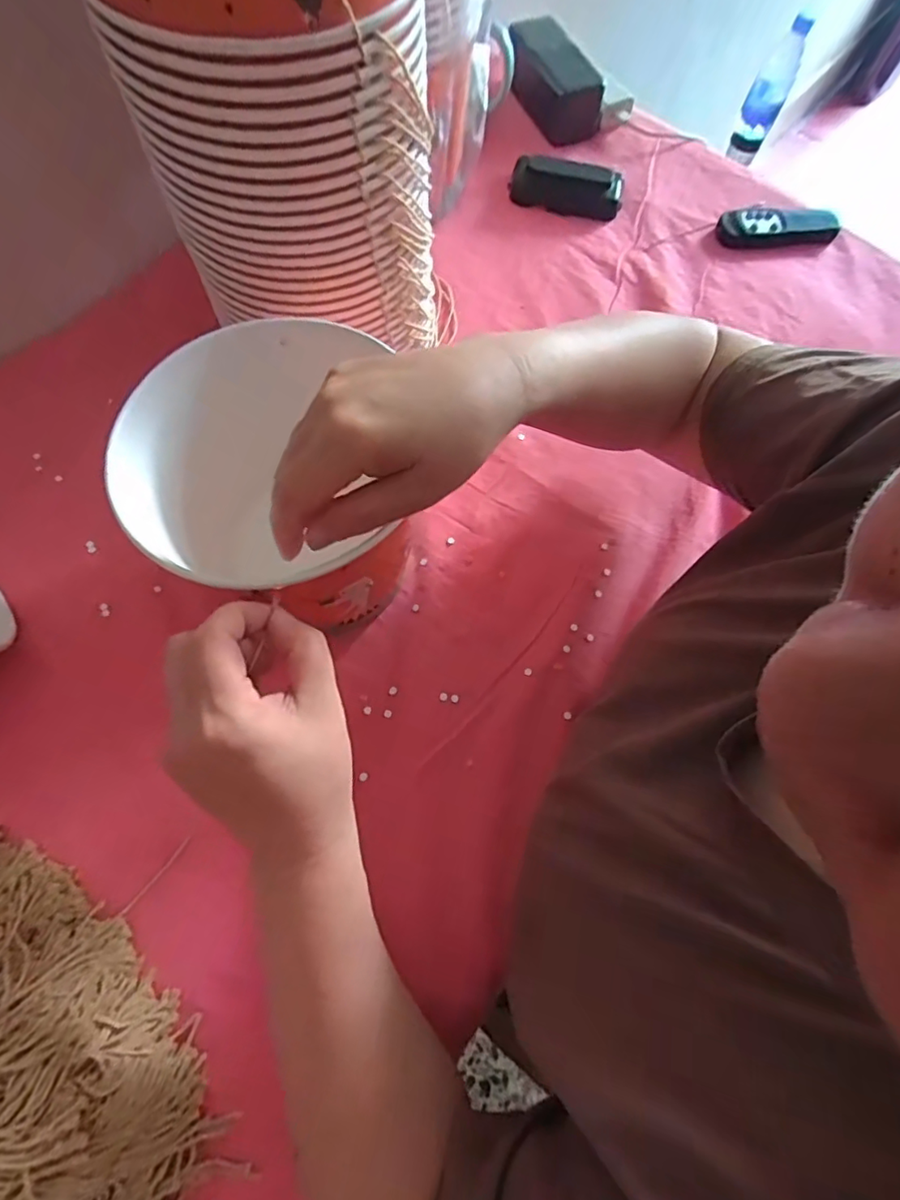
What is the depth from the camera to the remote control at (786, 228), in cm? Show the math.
Edge pixels: (714, 228), (840, 228)
Actual size across the view ≈ 12.1 cm
Size in the image = 840 − 714 = 126 px
Focal length ≈ 560 px
Distance = focal length × actual size / size in the image = 560 × 12.1 / 126 = 53.8 cm
